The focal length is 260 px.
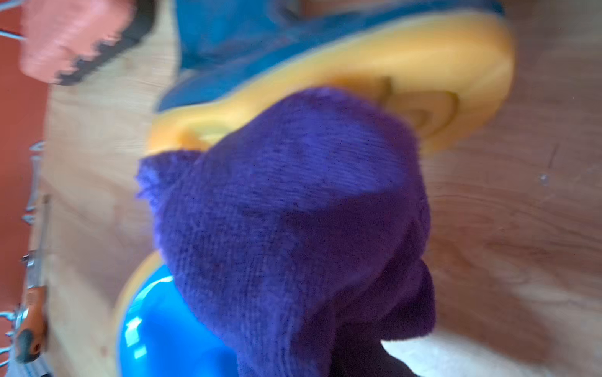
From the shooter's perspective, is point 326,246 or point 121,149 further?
point 121,149

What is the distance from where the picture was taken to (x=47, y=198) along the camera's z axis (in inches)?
20.61

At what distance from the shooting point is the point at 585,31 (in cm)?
12.0

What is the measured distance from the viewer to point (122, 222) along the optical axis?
1.144 ft

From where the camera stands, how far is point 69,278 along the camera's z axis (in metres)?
0.439

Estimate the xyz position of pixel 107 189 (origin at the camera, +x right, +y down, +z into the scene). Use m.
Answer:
(-0.281, 0.001, 0.378)

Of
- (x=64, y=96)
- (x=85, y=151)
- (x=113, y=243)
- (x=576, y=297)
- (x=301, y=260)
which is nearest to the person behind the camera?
(x=301, y=260)

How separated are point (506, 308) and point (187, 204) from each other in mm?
158

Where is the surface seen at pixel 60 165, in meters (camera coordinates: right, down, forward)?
(-0.452, -0.040, 0.492)

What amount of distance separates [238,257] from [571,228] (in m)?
0.153

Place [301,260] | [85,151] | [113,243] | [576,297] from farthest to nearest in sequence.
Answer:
1. [85,151]
2. [113,243]
3. [576,297]
4. [301,260]

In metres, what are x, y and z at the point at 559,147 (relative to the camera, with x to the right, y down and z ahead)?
(0.125, -0.018, 0.123)

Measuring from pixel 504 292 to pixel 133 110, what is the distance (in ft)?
1.378

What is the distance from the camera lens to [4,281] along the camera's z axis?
55.1 centimetres

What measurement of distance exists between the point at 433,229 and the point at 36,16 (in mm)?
600

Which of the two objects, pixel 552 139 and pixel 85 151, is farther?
pixel 85 151

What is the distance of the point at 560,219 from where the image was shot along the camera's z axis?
4.75 inches

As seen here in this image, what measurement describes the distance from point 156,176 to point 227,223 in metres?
0.027

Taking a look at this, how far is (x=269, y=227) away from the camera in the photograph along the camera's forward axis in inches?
2.58

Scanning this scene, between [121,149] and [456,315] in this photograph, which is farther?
[121,149]

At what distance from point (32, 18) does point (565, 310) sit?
2.251 feet

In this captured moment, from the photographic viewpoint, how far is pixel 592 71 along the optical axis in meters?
0.118

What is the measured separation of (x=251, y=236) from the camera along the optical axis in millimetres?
66
